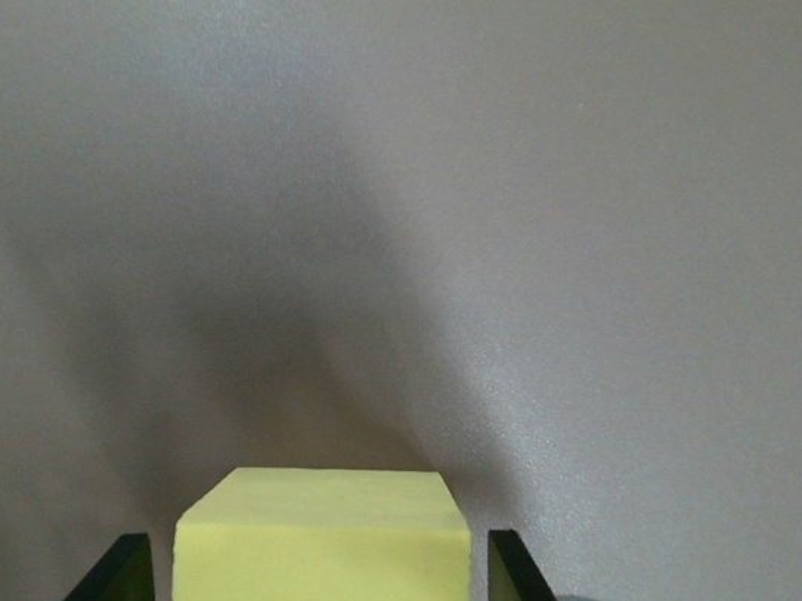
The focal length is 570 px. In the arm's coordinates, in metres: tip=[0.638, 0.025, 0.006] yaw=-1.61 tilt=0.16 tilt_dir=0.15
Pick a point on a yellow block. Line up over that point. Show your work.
Yellow block: pixel (321, 575)
Going straight down, the gripper lands at: (321, 541)
Gap right in the image ≈ 0.005 m
Gap up in the image ≈ 0.009 m, after correcting for the viewing angle (in raw pixels, the point is below the landing spot)
Image right, in the arm's axes = (cos(yaw), sin(yaw)) = (cos(-1.61), sin(-1.61)) = (-0.039, -0.999)
Image up, in the arm's axes = (-sin(yaw), cos(yaw)) = (0.999, -0.039)
Move = gap right × image right + gap up × image up = 0.005 × (-0.039, -0.999) + 0.009 × (0.999, -0.039) = (0.009, -0.005) m
New position = tip + move = (0.638, 0.025) + (0.009, -0.005) = (0.647, 0.020) m
Length of the move = √(0.009² + (-0.005)²) = 0.010 m
Lined up before the move (within 0.02 m)? 0.010 < 0.02, so yes
